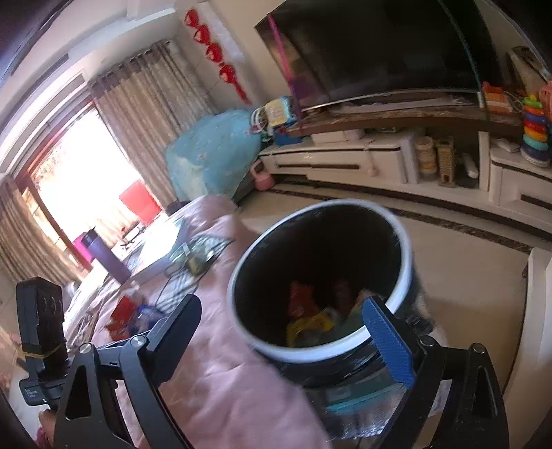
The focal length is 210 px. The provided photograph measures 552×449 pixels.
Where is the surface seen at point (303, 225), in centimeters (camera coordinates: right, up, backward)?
(3.0, 1.5, -28.2)

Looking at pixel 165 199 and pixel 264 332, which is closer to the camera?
pixel 264 332

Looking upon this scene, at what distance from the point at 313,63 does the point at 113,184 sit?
3.062m

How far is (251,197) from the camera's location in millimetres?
1684

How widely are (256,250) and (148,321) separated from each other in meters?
0.181

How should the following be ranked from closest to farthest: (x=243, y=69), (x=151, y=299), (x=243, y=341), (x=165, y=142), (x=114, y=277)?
(x=243, y=341)
(x=151, y=299)
(x=114, y=277)
(x=243, y=69)
(x=165, y=142)

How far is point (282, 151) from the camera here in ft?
4.261

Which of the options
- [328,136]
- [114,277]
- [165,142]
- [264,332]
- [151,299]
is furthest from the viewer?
[165,142]

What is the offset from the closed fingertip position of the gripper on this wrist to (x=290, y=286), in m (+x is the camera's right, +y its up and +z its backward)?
(0.013, -0.033, -0.158)

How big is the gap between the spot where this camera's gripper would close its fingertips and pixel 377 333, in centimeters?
6.3

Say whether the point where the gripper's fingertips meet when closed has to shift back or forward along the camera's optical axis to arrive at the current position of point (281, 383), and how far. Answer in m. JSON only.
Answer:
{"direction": "forward", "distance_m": 0.028}

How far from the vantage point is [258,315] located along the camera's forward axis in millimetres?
227

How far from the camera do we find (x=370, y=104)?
787 millimetres

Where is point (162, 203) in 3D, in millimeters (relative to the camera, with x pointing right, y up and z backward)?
(-1264, 356, -2020)

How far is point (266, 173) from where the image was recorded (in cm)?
160.2

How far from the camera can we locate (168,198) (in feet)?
6.745

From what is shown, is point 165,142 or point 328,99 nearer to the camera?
point 328,99

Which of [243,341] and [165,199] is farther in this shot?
[165,199]

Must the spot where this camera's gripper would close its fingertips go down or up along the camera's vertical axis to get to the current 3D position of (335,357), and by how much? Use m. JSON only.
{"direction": "down", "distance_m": 0.054}

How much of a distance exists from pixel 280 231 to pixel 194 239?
23.4 cm

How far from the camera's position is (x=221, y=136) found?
1522mm

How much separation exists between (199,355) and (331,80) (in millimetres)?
1211

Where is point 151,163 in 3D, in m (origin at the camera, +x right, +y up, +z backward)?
(-1.351, 0.768, -1.857)

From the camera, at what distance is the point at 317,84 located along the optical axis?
3.093ft

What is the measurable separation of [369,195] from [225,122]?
1.270m

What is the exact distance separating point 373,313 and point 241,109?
2.012m

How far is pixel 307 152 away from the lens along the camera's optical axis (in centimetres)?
112.5
